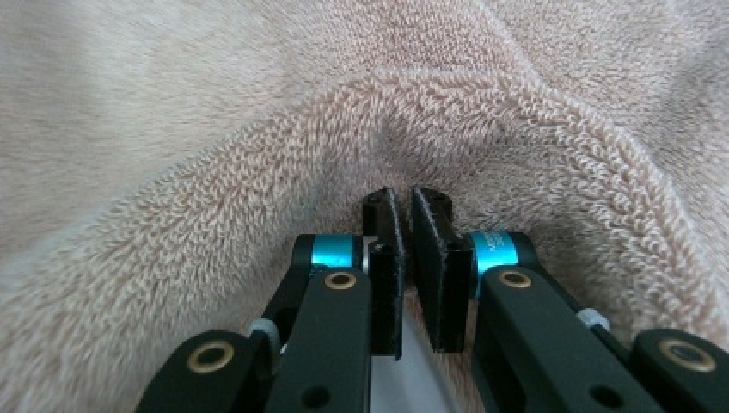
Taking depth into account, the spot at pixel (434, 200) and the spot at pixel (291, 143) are 4.2 centimetres apart.
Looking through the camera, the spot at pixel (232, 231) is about 9.5 centimetres away.
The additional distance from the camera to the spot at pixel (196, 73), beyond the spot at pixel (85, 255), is 6.3 centimetres.
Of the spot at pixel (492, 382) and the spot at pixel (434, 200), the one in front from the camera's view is the spot at pixel (492, 382).
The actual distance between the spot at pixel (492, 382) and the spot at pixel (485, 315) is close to 1.3 centimetres.
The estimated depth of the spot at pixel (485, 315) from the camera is 7.1 centimetres.
